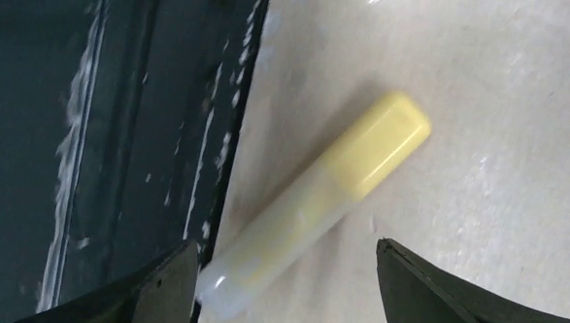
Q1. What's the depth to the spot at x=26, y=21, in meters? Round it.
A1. Estimated at 0.17 m.

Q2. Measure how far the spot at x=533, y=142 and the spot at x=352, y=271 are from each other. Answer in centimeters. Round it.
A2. Straight line: 9 cm.

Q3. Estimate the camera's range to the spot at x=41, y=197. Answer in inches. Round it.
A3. It's about 7 in away.

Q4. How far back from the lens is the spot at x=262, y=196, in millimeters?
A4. 182 mm or so.

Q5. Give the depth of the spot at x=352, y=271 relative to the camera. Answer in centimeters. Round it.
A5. 18 cm.

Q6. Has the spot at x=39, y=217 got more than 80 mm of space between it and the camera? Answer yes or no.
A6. Yes

